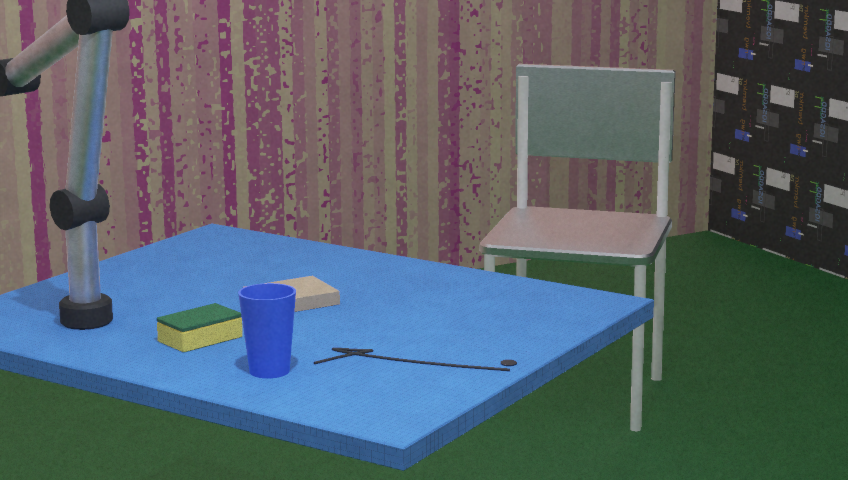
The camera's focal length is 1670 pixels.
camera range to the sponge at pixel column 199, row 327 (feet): 7.4
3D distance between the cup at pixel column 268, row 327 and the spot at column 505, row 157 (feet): 11.5
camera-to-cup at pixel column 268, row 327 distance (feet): 6.9
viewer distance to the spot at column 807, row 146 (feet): 18.2
